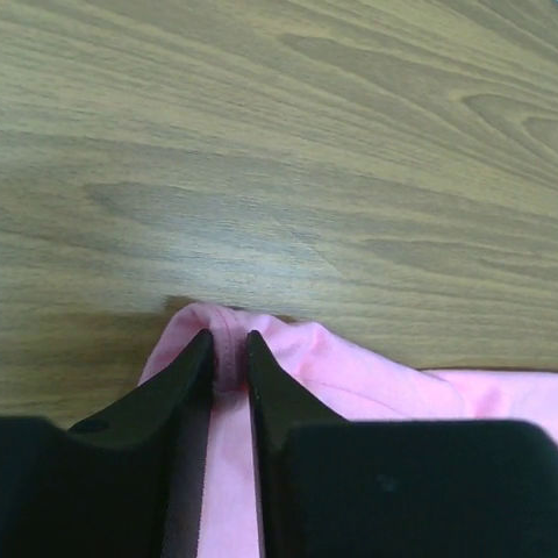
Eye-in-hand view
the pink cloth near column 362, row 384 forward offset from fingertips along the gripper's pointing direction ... 9 mm
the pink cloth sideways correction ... Right 56 mm
